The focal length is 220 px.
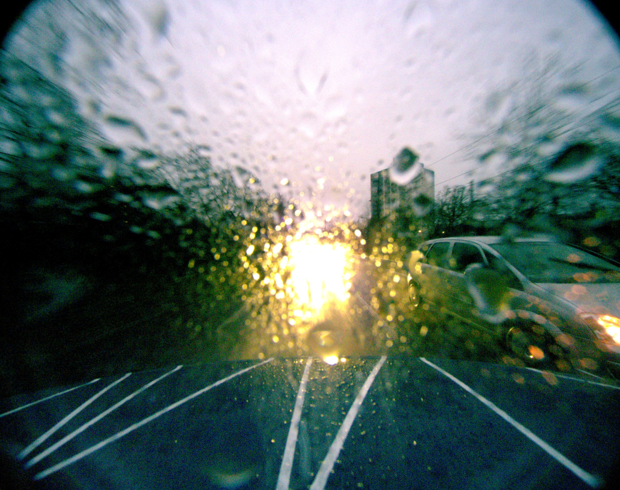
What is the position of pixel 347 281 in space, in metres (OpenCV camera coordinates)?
(1.59, 1.47, 9.46)

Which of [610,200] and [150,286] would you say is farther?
[610,200]

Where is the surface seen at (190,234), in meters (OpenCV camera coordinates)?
(-8.43, -0.93, 15.20)

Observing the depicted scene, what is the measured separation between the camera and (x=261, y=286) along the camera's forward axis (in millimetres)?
8874

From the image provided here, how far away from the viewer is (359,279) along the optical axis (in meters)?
9.82

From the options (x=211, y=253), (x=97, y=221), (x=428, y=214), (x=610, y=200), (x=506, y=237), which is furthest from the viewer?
(x=428, y=214)

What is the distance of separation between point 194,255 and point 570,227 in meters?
43.5

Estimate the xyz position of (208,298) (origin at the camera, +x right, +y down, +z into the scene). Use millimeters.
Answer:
(-3121, 1571, 6638)

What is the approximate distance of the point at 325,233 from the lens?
221 ft

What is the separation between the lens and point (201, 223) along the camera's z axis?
1698 cm

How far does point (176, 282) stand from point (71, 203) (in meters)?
5.01

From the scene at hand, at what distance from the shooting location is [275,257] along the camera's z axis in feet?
78.6

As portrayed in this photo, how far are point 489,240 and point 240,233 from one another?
3954cm

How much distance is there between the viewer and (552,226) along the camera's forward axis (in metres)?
30.7

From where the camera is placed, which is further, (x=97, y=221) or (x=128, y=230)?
(x=128, y=230)

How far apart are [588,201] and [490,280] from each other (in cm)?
3834

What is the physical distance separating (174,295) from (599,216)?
43.2 metres

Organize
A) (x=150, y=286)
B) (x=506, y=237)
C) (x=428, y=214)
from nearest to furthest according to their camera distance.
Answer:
(x=150, y=286) < (x=506, y=237) < (x=428, y=214)

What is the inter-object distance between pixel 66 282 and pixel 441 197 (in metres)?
49.1

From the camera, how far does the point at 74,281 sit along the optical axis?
11.9ft

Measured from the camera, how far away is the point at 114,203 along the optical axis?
9.09 meters

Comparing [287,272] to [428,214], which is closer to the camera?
[287,272]

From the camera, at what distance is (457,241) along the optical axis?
1712 inches
